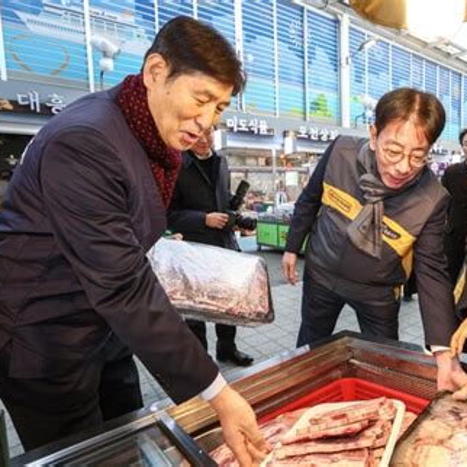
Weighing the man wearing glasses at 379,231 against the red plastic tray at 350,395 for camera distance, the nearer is the red plastic tray.
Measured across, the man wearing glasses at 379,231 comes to 0.53 m.
